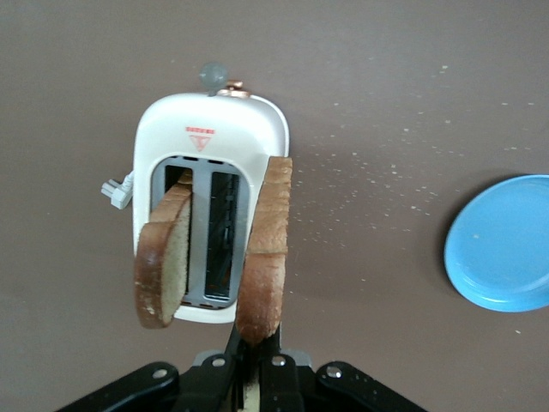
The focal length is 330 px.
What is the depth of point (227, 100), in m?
0.278
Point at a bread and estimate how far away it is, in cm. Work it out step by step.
Pixel: (262, 282)
Edge pixels: (247, 249), (286, 253)
Apparent size = sqrt((286 - 247)^2 + (253 - 249)^2) = 39 px
Real size ≈ 1.6 cm
Depth = focal length * real size / apparent size = 330 * 1.6 / 39 = 13.5 cm
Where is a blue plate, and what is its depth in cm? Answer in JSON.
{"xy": [496, 251], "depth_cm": 45.6}
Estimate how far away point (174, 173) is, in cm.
30.9
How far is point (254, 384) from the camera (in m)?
0.129
